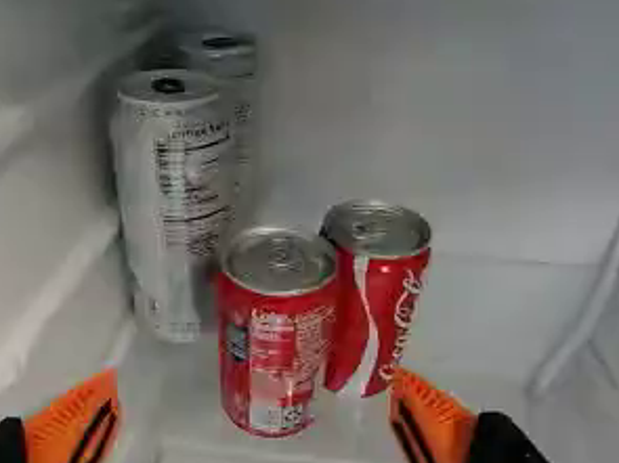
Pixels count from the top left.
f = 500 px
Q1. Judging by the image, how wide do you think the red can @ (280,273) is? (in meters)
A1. 0.053 m

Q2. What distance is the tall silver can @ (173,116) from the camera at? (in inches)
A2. 9.6 in

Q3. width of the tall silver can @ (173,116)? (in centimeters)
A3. 6.1 cm

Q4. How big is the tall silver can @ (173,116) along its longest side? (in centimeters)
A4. 16.1 cm

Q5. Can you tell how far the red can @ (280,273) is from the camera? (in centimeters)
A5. 23.2 cm

